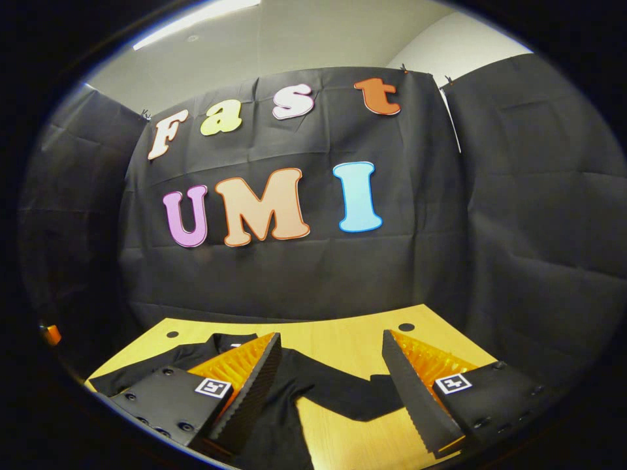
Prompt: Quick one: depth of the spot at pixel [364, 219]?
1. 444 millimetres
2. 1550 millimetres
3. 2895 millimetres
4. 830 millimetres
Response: 4

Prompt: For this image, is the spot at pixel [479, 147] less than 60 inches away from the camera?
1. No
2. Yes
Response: 2

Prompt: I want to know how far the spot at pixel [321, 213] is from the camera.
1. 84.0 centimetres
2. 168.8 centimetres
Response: 1

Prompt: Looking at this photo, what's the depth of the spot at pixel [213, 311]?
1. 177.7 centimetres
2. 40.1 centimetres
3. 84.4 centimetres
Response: 3

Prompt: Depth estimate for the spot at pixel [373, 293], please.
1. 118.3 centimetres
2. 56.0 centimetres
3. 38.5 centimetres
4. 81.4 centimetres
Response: 4

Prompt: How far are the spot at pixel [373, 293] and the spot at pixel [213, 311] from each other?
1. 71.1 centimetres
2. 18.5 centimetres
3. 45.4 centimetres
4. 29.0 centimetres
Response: 1

